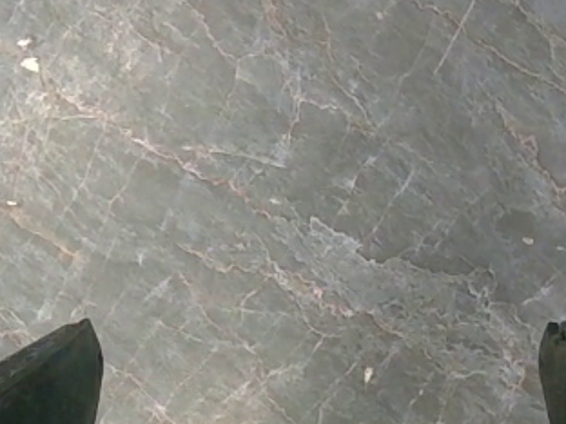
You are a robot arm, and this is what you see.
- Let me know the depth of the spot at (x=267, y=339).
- 285 millimeters.
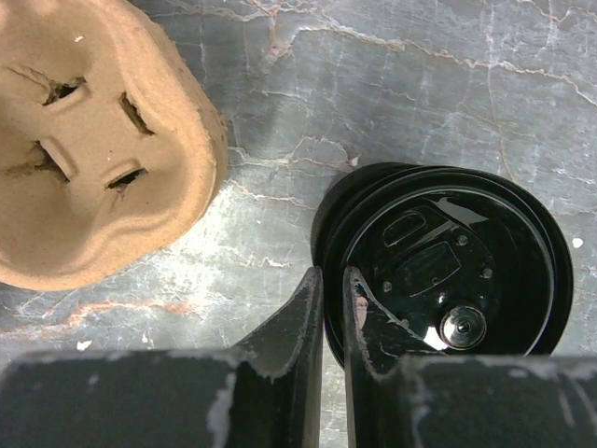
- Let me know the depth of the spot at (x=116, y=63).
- 187 millimeters.
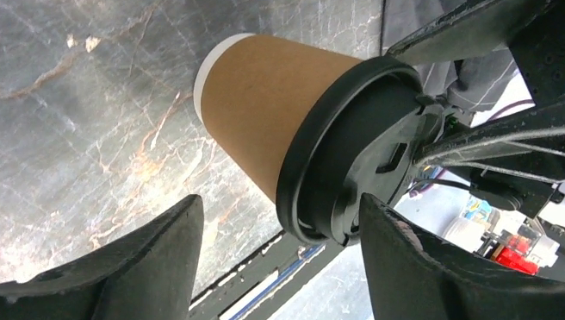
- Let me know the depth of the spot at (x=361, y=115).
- 133 millimeters.
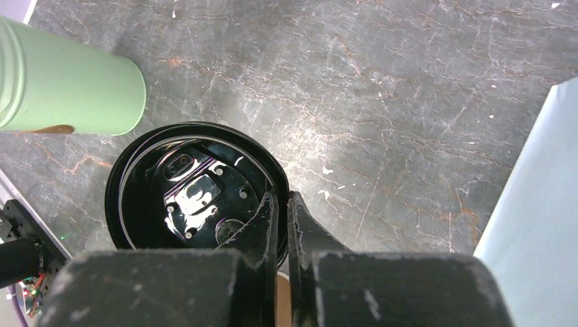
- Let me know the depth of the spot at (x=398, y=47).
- 279 millimeters.
